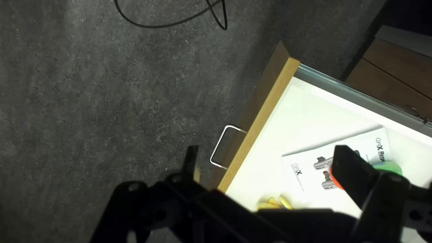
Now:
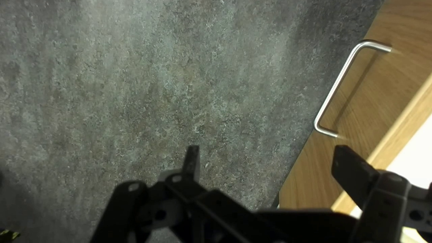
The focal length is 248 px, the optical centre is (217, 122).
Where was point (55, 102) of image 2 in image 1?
[30, 104]
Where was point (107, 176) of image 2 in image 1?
[74, 174]
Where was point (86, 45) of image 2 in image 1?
[66, 59]
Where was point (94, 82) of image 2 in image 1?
[71, 90]
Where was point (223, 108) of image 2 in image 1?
[182, 123]
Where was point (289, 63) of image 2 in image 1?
[236, 94]
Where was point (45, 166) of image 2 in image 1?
[13, 161]
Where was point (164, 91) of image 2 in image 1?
[133, 105]
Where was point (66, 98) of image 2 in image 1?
[42, 102]
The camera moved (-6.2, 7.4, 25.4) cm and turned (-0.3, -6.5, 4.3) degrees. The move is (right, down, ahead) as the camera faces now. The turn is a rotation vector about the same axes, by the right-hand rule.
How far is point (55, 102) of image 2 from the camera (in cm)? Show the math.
In image 1: (30, 104)
Lens distortion: small
Without the rotation = (30, 104) rotated by (0.3, 6.5, -4.3) degrees = (70, 116)
Shift in x = 70 − 55 = 15 px
Pixels from centre = 70 − 217 = -147 px
Depth = (focal length × move right − pixels from centre × move ahead) ÷ shift = (248 × (-6.2) − (-147) × 25.4) ÷ 15 = (-1537.6 − (-3733.8)) ÷ 15 = 2196.2 ÷ 15 = 146.4 cm
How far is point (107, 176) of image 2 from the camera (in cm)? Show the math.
In image 1: (74, 174)
Lens distortion: small
Without the rotation = (74, 174) rotated by (0.3, 6.5, -4.3) degrees = (113, 179)
Shift in x = 113 − 107 = 6 px, too small to triangulate
Depth ≈ 164.2 cm
